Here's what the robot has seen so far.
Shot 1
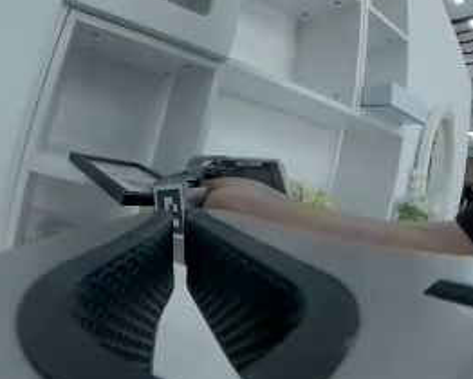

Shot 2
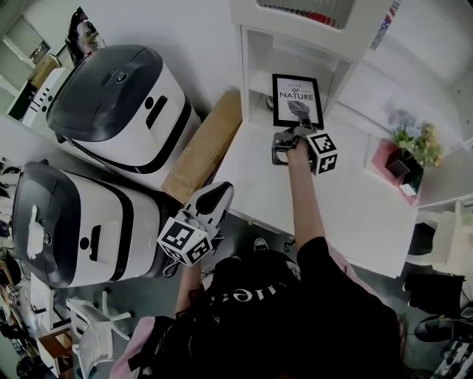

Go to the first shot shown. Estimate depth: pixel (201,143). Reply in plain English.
The camera's distance to pixel (201,143) comes out to 0.480 m.

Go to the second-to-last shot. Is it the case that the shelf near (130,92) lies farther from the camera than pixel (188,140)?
Yes

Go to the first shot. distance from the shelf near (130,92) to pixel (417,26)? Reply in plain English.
The vector from the shelf near (130,92) to pixel (417,26) has a length of 1.696 m.

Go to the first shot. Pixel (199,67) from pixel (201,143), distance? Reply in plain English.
Pixel (201,143) lies at a distance from pixel (199,67) of about 0.142 m.

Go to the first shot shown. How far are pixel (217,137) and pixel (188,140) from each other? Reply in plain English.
The estimated distance from pixel (188,140) to pixel (217,137) is 0.276 m.

